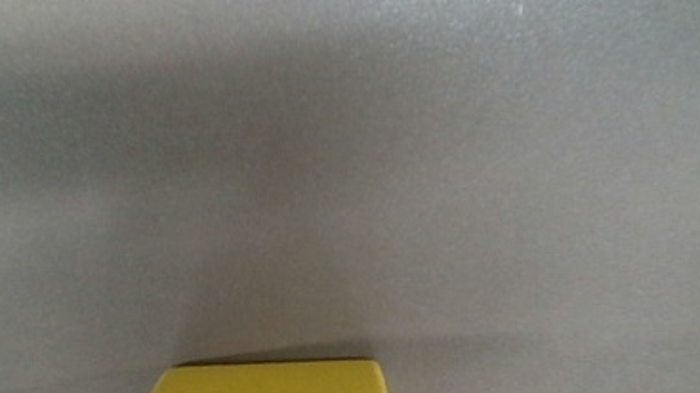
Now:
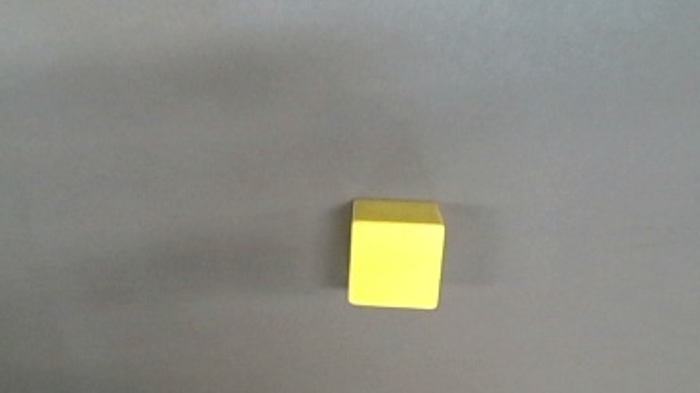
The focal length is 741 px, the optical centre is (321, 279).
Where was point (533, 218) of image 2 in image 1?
[605, 362]
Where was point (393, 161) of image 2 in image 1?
[221, 246]
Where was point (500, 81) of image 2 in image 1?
out of view
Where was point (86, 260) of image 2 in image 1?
out of view
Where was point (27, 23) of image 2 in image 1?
out of view
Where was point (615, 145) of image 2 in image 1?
out of view
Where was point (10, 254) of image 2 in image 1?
out of view
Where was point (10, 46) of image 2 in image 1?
out of view
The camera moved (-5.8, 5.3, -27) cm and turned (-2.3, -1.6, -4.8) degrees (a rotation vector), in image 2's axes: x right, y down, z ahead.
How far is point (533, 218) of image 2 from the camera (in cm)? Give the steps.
Match in image 1: (605, 362)
Lens distortion: small
Without the rotation = (605, 362) rotated by (2.3, 1.6, 4.8) degrees = (621, 357)
Disparity in y = 357 - 218 = 139 px
Pixels from centre = 357 - 279 = 78 px
Depth = (focal length * move down - pixels from centre * move ahead) / disparity = (741 * 5.3 - 78 * (-27)) / 139 = (3927.3 - (-2106)) / 139 = 6033.3 / 139 = 43.4 cm
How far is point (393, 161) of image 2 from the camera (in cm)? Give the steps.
Match in image 1: (221, 246)
Lens distortion: small
Without the rotation = (221, 246) rotated by (2.3, 1.6, 4.8) degrees = (246, 209)
Disparity in x = 246 - 393 = -147 px
Pixels from centre = 246 - 321 = -75 px
Depth = (focal length * move right - pixels from centre * move ahead) / disparity = (741 * (-5.8) - (-75) * (-27)) / (-147) = (-4297.8 - 2025) / (-147) = -6322.8 / (-147) = 43.0 cm
